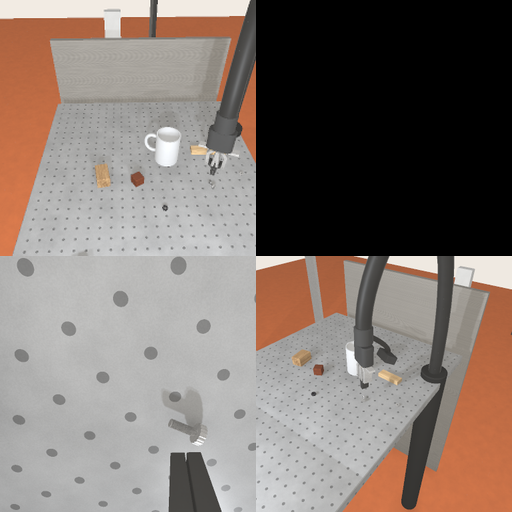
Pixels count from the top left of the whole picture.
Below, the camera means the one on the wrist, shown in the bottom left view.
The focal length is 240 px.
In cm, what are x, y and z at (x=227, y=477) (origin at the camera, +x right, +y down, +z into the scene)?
(6.7, 6.3, 14.8)

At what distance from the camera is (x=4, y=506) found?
6.92 inches

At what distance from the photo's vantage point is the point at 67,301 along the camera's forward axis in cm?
10.8

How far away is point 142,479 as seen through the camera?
154 mm

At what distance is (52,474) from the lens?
0.16 metres

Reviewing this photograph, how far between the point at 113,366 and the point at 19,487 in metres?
0.11

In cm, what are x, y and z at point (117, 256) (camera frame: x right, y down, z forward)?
(-0.3, -5.1, 9.8)

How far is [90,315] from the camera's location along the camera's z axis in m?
0.11

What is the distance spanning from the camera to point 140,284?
10.2cm

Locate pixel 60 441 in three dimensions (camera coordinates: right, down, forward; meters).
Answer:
(-0.039, 0.035, 0.145)

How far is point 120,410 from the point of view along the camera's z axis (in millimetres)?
131

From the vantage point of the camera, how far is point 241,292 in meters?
0.10

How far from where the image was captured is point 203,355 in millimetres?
113
